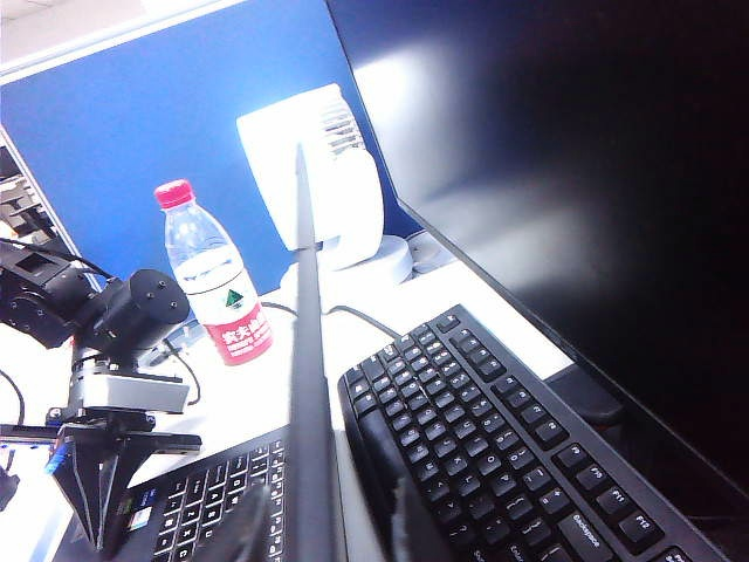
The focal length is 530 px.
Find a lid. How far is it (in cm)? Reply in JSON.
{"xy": [172, 193], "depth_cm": 48.3}
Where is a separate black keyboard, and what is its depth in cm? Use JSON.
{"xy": [516, 480], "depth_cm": 32.0}
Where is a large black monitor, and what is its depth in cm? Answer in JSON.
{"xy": [565, 139], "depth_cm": 17.8}
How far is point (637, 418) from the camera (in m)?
0.208
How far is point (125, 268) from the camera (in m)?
0.836
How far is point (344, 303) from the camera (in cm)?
72.4
